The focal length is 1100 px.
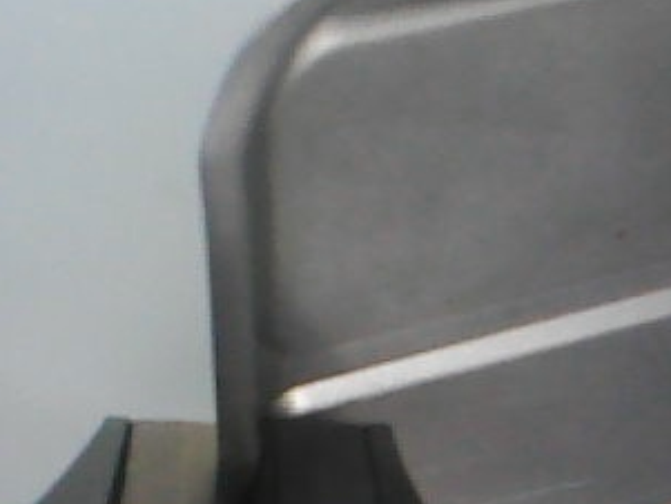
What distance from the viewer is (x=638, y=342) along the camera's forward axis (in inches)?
6.01

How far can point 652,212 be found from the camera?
0.474 ft

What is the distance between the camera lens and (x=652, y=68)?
134mm

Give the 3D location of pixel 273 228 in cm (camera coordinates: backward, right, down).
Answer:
(-12.2, -0.7, -0.3)

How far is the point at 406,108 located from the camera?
0.122 metres

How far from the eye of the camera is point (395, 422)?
142 millimetres

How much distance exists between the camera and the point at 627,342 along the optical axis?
0.499 ft

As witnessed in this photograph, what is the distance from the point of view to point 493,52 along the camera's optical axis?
0.124 metres

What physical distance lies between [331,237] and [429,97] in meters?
0.019

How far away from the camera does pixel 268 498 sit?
9.8cm

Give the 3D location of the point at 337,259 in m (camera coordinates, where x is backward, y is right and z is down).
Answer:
(-0.129, 0.000, 0.001)

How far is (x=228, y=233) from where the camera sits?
115mm

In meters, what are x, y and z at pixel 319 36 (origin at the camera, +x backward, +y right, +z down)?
(-0.115, -0.002, -0.022)

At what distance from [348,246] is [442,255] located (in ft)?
0.042

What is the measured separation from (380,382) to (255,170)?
0.036 metres

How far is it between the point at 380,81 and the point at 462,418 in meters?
0.050
